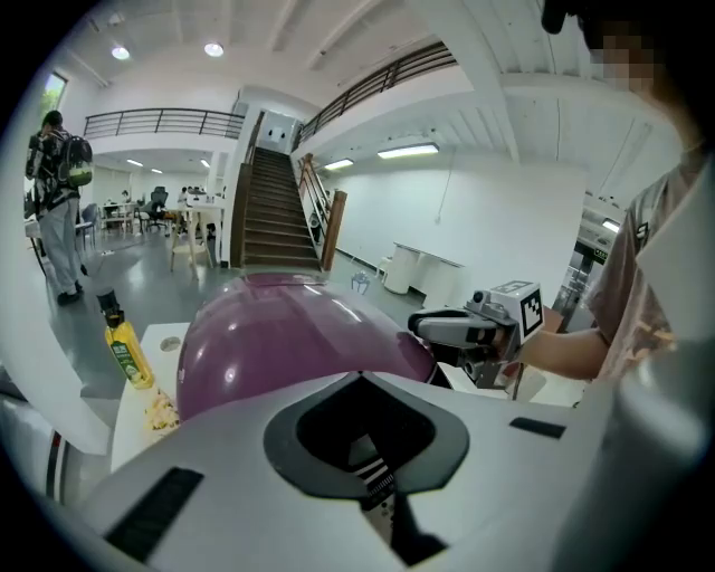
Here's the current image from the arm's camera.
Depth-wise, of the spot at pixel (485,314) and the staircase @ (274,213), the nearer is the spot at pixel (485,314).
A string stretched from the spot at pixel (411,167) to the staircase @ (274,213) would measure 277 cm.
In the real scene, the spot at pixel (308,171) and the spot at pixel (463,331) are separated by 444 cm, point to point.
Between the spot at pixel (463,331) and the spot at pixel (365,278), the object deeper in the scene is the spot at pixel (365,278).
The distance from the camera to the spot at pixel (308,171) is 338 cm.
